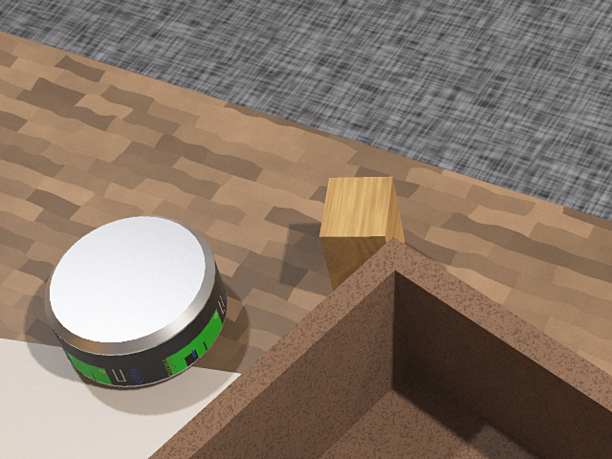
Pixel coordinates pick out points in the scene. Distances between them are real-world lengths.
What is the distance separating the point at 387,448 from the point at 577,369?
112mm

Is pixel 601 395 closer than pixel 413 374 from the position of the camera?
Yes

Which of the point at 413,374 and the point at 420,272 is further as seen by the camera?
the point at 413,374

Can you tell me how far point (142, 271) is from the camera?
676mm

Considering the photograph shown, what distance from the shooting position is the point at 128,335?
2.138 feet

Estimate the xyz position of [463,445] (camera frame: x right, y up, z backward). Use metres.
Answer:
(0.069, -0.095, -0.619)

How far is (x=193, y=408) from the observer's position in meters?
0.661

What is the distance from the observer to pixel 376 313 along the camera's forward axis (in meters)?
0.604

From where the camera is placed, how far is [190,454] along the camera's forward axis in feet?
1.820

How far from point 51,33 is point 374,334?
1489 mm

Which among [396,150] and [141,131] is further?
[396,150]

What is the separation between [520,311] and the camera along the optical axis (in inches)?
26.18

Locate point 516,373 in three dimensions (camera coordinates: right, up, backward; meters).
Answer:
(0.086, -0.059, -0.574)

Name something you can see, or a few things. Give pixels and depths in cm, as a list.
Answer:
- block [358,223]: 65.5 cm

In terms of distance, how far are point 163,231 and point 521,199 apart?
7.11 inches

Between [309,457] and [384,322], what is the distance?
69 millimetres

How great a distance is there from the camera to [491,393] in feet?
1.987

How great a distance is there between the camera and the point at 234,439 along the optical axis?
0.571 meters
